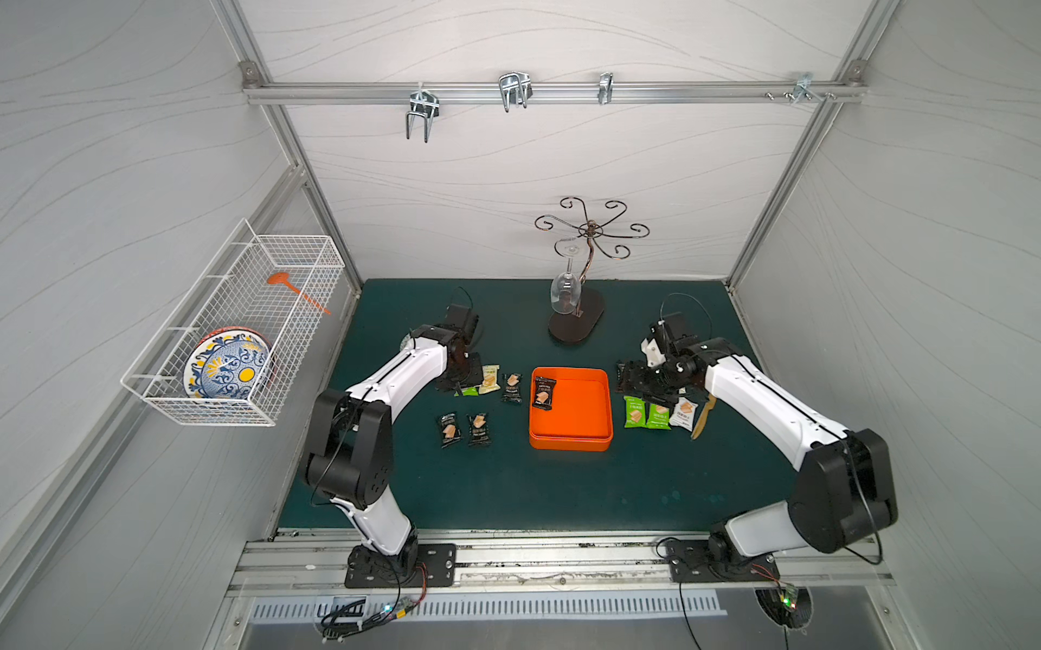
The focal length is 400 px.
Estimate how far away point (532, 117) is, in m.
0.89
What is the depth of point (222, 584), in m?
0.73
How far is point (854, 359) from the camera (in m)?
0.80
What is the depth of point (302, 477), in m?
0.48
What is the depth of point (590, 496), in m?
0.83
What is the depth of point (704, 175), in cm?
100.3
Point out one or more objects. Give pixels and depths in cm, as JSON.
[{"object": "black cookie packet in box", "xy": [451, 433], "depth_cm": 90.4}, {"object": "black cookie packet", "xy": [479, 437], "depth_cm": 90.3}, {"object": "metal hook small", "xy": [606, 88], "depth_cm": 80.5}, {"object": "orange spatula", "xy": [280, 277], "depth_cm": 79.3}, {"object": "metal hook", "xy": [802, 89], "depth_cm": 78.1}, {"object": "clear wine glass", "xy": [566, 286], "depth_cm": 89.9}]
